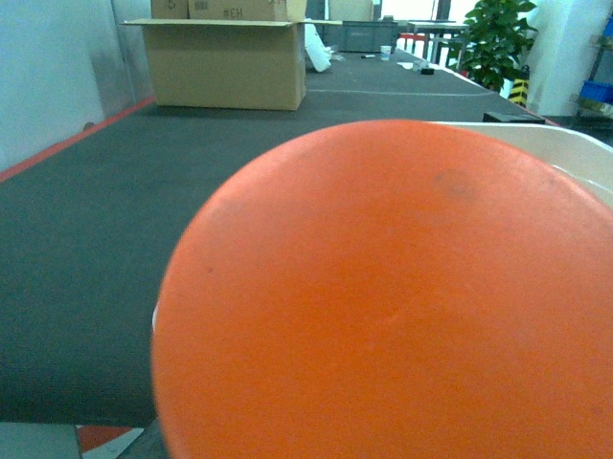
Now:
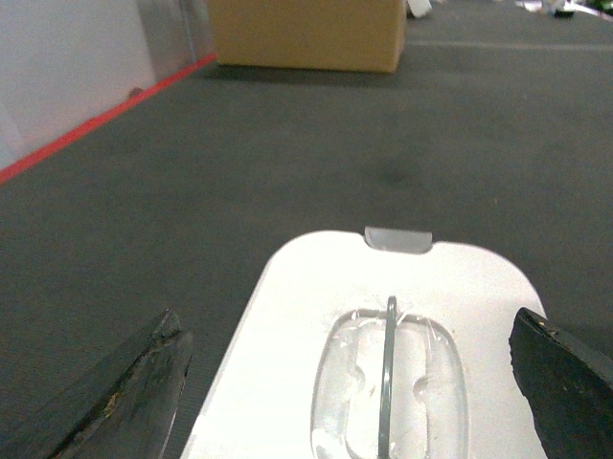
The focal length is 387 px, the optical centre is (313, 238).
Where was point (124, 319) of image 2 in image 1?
[120, 241]
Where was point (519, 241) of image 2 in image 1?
hidden
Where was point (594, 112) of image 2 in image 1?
hidden
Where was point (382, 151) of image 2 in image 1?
hidden
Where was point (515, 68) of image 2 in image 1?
[384, 107]
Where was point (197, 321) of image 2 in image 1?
[167, 239]
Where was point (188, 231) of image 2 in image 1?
[153, 201]
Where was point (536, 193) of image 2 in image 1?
hidden
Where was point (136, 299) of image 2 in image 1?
[126, 233]
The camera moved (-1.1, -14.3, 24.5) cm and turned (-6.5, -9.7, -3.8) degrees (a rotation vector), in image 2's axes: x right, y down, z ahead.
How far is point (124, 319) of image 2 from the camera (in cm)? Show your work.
Match in image 1: (120, 241)
Lens distortion: small
Corrected for the turn = (120, 241) rotated by (6.5, 9.7, 3.8) degrees = (197, 188)
Parallax in y = 188 - 319 = -131 px
Pixels from centre = 188 - 238 = -50 px
Depth = (focal length * move down - pixels from centre * move ahead) / parallax = (387 * (-14.3) - (-50) * 24.5) / (-131) = (-5534.1 - (-1225)) / (-131) = -4309.1 / (-131) = 32.9 cm
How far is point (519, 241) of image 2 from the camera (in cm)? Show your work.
Match in image 1: hidden, so can't triangulate
Estimated depth ≈ 39.9 cm
